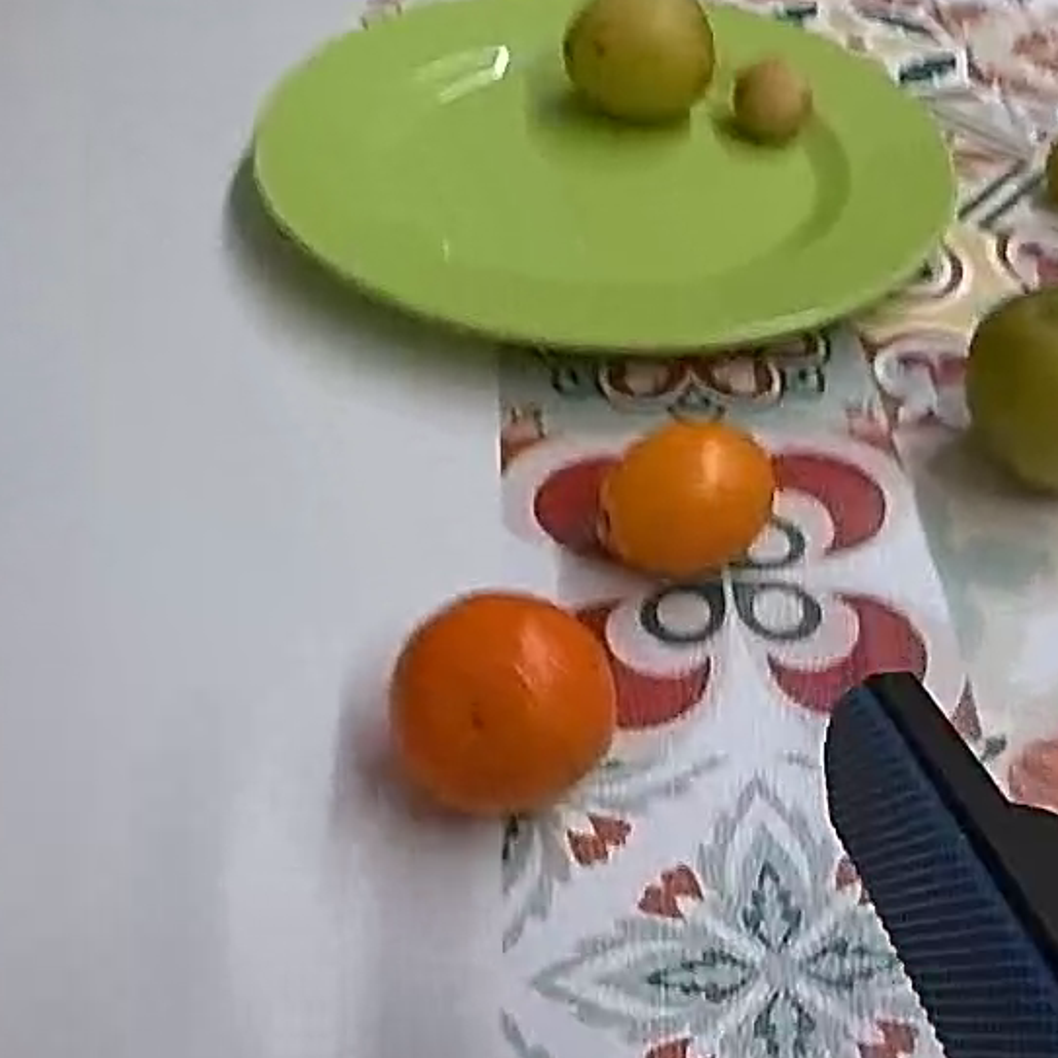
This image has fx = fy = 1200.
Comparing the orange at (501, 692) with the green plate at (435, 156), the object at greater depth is the green plate.
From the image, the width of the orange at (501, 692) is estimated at 0.039 metres.
